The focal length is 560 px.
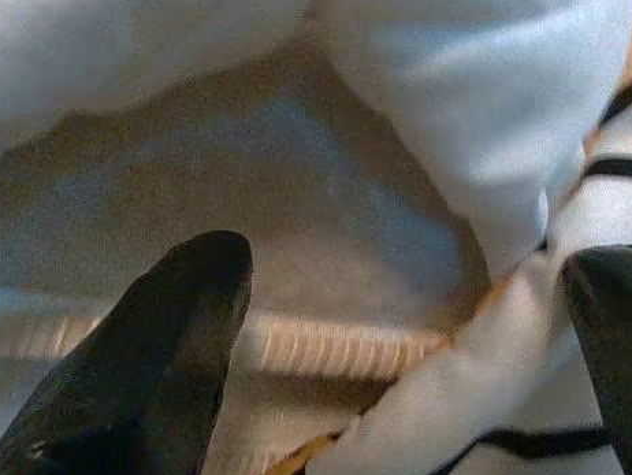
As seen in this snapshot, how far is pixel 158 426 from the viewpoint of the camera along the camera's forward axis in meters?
0.07

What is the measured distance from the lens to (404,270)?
0.13m

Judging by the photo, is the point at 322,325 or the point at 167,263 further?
the point at 322,325

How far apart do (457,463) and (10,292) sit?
10.0 centimetres

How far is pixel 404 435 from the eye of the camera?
0.376ft

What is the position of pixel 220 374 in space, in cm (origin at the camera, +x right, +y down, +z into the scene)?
(-1.5, 2.2, 9.1)

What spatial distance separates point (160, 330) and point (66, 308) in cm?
5.8

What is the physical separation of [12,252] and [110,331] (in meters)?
0.06

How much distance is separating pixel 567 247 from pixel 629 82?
1.81 inches

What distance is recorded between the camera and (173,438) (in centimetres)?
6.9

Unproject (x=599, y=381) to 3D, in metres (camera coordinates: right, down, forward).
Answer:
(0.047, 0.024, 0.087)

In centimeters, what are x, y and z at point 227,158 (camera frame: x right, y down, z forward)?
(-1.8, -1.6, 11.5)

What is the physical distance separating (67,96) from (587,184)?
0.306 feet

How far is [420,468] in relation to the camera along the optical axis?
0.12 metres

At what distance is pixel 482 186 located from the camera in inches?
3.59

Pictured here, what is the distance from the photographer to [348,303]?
13.1 cm

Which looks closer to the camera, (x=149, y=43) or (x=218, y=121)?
(x=149, y=43)

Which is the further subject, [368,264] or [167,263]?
[368,264]

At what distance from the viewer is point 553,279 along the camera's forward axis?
98mm

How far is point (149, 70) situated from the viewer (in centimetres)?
7.5

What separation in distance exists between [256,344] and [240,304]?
1.28 inches
